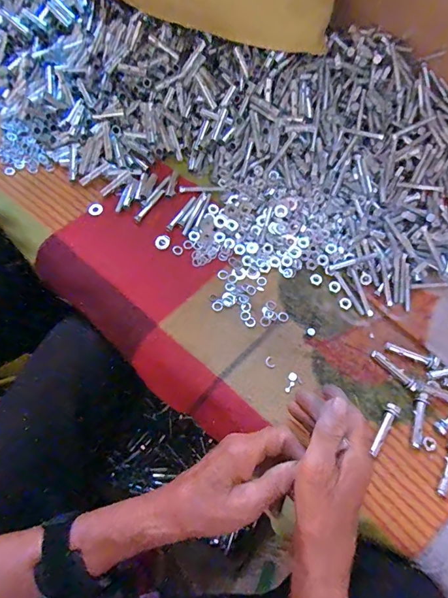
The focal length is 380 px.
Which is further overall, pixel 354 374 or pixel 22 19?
pixel 22 19

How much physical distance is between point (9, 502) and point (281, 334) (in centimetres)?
39.1

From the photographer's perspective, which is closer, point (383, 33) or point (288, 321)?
point (288, 321)

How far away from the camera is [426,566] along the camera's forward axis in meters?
0.336

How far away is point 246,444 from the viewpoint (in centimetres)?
28.7

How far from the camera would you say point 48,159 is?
0.501 meters

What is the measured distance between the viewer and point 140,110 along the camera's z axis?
0.502 metres

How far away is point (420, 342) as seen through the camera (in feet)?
1.348

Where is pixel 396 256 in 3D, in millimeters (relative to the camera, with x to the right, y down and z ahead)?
(198, -48, 431)

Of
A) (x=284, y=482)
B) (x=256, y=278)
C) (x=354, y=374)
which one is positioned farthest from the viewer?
(x=256, y=278)

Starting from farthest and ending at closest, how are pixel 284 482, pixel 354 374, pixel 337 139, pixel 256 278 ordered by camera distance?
pixel 337 139 → pixel 256 278 → pixel 354 374 → pixel 284 482

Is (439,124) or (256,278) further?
(439,124)

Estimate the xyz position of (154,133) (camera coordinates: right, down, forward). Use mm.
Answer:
(-90, -213, 499)

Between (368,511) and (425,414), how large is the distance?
0.114 meters

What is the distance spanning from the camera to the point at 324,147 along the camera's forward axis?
19.15 inches

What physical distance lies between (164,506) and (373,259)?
337 mm

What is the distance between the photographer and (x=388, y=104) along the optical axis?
0.496 metres

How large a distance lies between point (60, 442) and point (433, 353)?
0.467m

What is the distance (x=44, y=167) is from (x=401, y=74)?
475mm

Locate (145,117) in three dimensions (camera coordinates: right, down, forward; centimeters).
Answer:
(-10.1, -23.4, 50.2)

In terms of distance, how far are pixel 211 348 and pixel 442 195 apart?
1.155ft

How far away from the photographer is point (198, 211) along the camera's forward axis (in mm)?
470

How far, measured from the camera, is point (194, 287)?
436 mm
